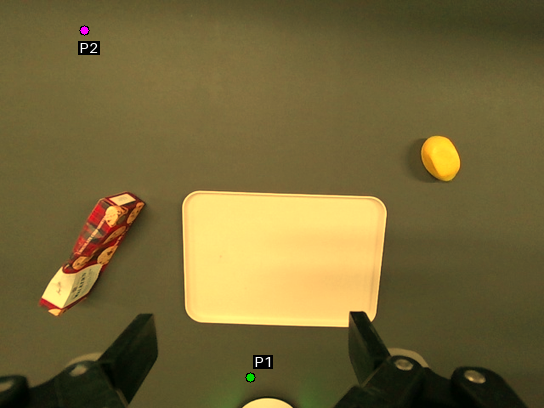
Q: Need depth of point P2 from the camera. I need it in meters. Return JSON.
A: {"answer_m": 0.559}
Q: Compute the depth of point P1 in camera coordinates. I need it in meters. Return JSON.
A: {"answer_m": 0.681}
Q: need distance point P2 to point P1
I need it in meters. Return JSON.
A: {"answer_m": 0.720}
